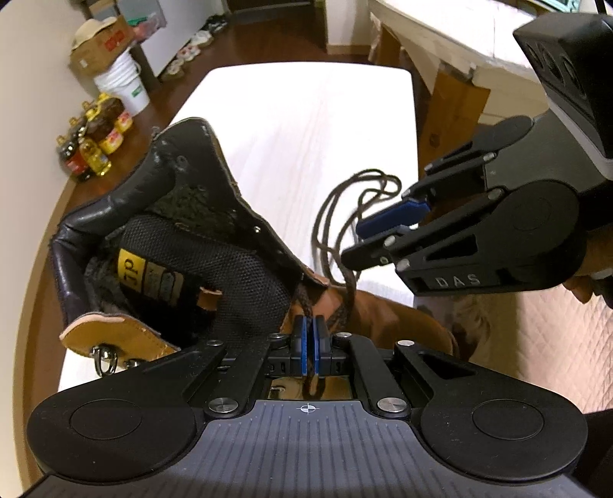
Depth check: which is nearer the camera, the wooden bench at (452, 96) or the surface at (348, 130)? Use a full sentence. Between the wooden bench at (452, 96) and the surface at (348, 130), the one closer to the camera is the surface at (348, 130).
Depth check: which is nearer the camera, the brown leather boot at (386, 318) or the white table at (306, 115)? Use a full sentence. Between the brown leather boot at (386, 318) and the white table at (306, 115), the one closer to the camera is the brown leather boot.
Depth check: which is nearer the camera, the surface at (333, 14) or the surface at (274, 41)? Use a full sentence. Between the surface at (333, 14) and the surface at (274, 41), the one closer to the camera is the surface at (333, 14).
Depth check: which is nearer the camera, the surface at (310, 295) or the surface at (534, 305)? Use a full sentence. Between the surface at (310, 295) and the surface at (534, 305), the one closer to the camera is the surface at (310, 295).
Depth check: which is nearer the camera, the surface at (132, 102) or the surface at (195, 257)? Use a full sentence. Between the surface at (132, 102) and the surface at (195, 257), the one closer to the camera is the surface at (195, 257).
